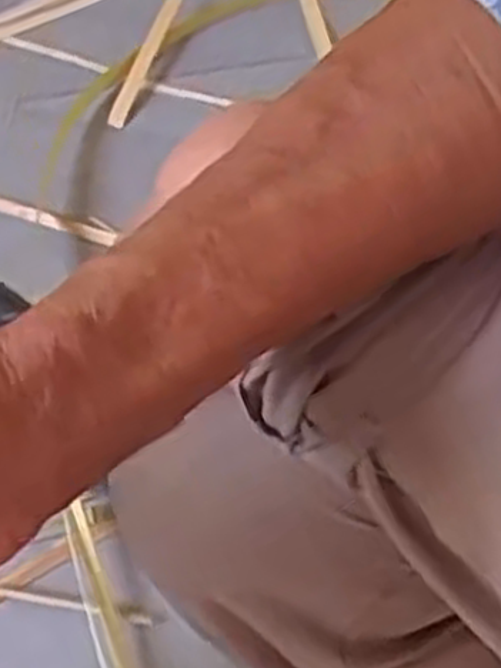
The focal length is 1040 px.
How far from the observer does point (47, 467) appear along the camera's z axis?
0.253 meters

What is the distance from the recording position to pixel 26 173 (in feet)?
3.286

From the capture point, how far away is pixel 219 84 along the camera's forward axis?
3.393 feet

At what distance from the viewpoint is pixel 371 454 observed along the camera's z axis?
1.082 feet

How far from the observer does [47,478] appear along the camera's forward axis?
25.6 cm

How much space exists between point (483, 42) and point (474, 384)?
9.7cm

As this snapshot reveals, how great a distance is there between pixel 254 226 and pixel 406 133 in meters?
0.048

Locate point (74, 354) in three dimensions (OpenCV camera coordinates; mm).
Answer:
(-42, 4, 251)

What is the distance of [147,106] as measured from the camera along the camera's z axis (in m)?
1.027

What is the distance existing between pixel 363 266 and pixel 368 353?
0.039 meters

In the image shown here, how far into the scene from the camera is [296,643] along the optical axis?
406 millimetres

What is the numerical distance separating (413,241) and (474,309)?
0.035m

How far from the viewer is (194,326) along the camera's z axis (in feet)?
0.870

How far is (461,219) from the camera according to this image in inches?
11.33

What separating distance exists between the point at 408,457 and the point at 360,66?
0.118 m

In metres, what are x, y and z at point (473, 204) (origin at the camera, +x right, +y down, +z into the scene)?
(0.061, -0.036, 0.287)

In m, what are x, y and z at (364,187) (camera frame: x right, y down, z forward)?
(0.030, -0.039, 0.273)
